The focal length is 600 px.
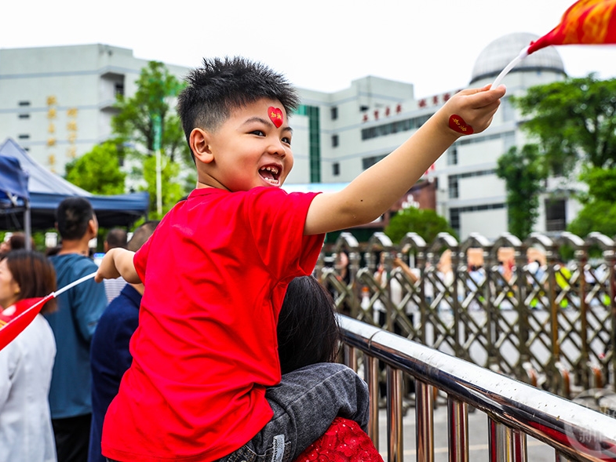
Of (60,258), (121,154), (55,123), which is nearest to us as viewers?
(60,258)

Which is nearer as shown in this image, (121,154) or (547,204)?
(121,154)

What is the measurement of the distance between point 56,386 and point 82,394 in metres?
0.13

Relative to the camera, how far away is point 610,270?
598 cm

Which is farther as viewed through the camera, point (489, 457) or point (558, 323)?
point (558, 323)

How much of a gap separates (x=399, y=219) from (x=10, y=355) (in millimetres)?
32422

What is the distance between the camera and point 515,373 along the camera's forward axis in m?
6.01

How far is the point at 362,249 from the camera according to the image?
250 inches

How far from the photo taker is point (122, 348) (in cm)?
198

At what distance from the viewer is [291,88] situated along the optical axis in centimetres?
123

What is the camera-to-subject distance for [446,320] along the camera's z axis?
9798mm

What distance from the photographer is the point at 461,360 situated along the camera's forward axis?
45.2 inches

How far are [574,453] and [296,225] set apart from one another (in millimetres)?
510

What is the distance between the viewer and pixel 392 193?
89cm

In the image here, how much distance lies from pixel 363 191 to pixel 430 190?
1655 inches

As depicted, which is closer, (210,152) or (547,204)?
(210,152)

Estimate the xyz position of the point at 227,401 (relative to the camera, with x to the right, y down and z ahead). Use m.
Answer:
(-0.13, 0.28, 0.97)

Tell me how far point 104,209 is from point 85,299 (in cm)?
526

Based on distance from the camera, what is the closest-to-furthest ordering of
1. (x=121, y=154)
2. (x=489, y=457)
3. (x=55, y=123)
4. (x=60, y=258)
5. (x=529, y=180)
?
(x=489, y=457)
(x=60, y=258)
(x=121, y=154)
(x=529, y=180)
(x=55, y=123)

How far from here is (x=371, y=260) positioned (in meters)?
6.38

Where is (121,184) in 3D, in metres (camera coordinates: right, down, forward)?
(-7.24, -1.80, 23.20)

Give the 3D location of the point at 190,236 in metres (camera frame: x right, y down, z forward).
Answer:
(-0.20, 0.01, 1.04)

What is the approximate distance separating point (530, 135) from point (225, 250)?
107ft
